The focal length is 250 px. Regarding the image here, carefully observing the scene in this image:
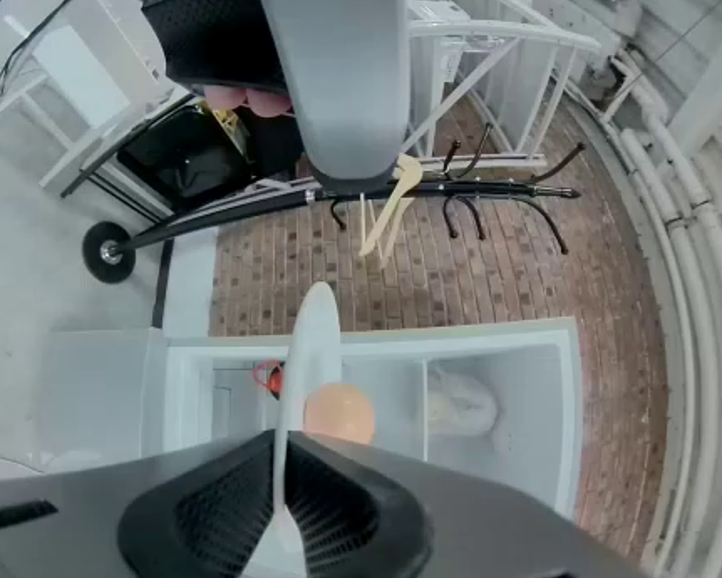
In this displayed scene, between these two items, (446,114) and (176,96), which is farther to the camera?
(446,114)

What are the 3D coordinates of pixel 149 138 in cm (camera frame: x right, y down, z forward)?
(-69.6, -56.2, 62.4)

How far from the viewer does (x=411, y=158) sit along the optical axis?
0.660 m

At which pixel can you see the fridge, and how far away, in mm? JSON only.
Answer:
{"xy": [493, 374], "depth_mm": 634}

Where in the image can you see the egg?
[340,412]

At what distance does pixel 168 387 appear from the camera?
41.8 centimetres

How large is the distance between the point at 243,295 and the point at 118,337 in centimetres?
71.1

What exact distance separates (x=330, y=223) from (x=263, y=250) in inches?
13.73

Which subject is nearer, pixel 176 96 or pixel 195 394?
pixel 195 394

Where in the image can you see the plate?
[312,335]

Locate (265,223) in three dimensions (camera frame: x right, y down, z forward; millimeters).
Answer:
(-470, -341, 1205)

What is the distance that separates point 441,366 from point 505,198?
0.500 m

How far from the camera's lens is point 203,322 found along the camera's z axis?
1019mm

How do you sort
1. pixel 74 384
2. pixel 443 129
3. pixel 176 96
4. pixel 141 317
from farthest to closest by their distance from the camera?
1. pixel 443 129
2. pixel 141 317
3. pixel 176 96
4. pixel 74 384

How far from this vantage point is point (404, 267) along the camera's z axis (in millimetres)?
1108

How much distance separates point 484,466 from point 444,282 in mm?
684

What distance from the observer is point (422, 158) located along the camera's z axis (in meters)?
1.101

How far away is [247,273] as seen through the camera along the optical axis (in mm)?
1125

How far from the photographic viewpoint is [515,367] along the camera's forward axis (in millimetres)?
541

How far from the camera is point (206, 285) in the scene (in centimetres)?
107.6
